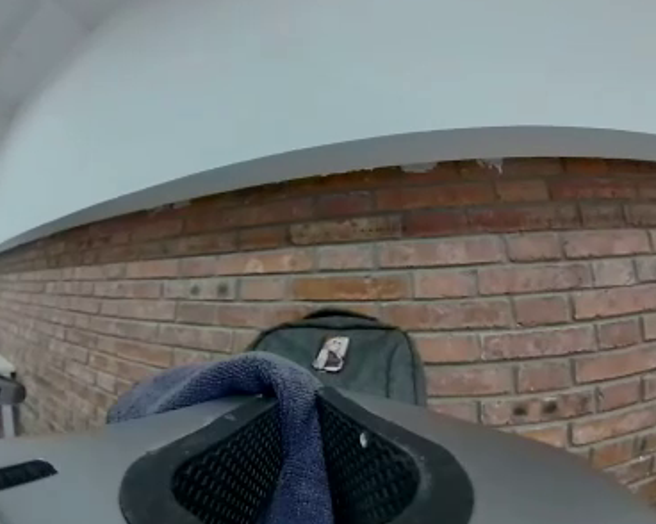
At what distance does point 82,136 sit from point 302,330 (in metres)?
1.04

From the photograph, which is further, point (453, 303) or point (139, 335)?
point (139, 335)

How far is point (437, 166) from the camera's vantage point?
0.52 metres

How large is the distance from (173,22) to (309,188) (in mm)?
872

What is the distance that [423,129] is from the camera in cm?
39.5

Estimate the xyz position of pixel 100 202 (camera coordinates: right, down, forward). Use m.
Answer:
(-0.618, -0.166, 0.583)

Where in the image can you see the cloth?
[300, 498]

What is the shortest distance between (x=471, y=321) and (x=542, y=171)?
34.1 cm

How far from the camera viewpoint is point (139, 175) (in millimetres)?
543

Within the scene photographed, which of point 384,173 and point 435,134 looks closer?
point 435,134

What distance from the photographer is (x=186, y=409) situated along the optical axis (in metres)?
0.08

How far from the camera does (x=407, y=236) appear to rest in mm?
512

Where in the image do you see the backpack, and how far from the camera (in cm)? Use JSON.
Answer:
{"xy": [339, 348], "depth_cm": 40.4}

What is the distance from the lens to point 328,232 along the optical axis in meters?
0.55

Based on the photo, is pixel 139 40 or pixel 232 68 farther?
pixel 139 40

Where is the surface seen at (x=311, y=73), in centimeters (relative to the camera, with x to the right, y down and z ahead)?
(-2.7, -36.9, 46.6)

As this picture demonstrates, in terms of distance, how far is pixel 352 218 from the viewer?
1.790 ft

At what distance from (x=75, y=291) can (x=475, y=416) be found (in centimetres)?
124.4

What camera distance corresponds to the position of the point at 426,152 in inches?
17.80
